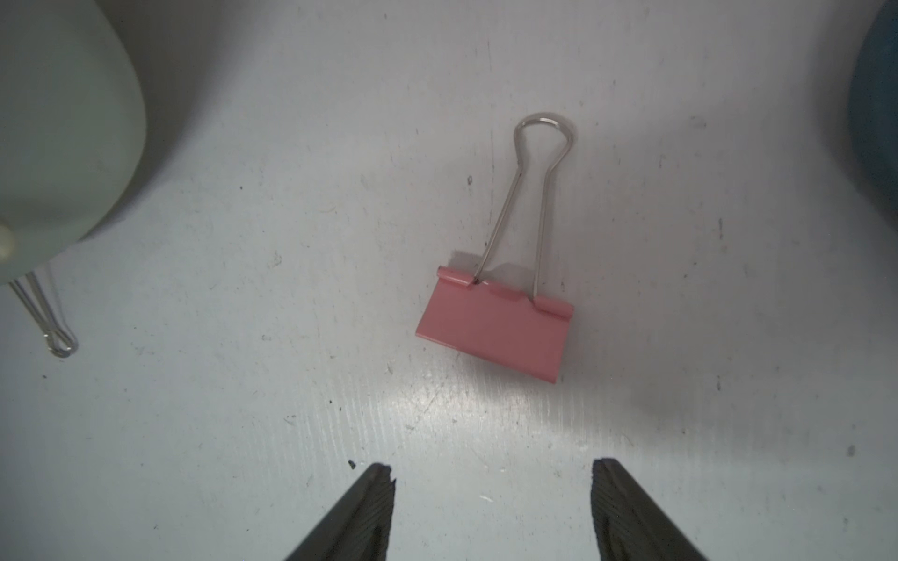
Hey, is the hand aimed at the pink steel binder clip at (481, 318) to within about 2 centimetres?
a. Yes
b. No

b

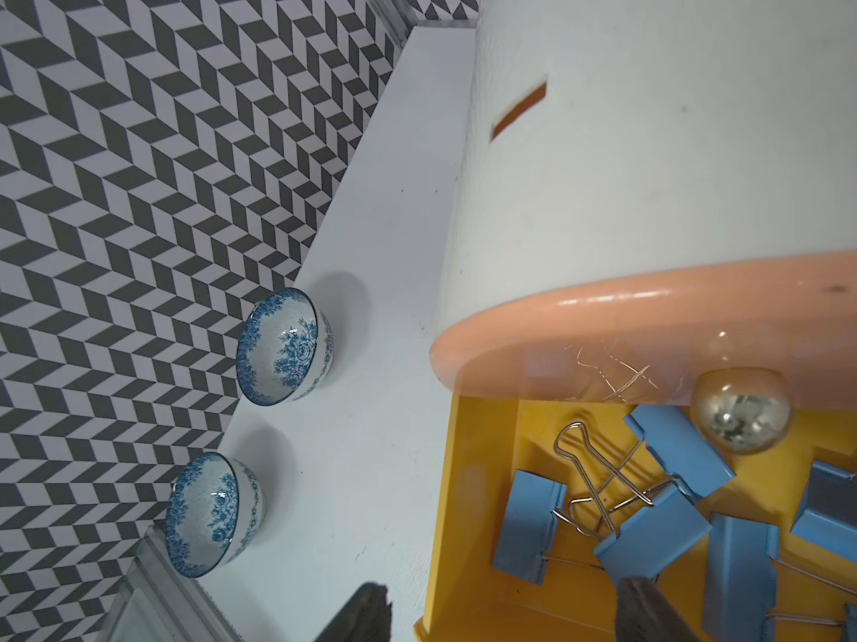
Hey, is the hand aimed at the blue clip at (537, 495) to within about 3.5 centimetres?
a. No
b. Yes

a

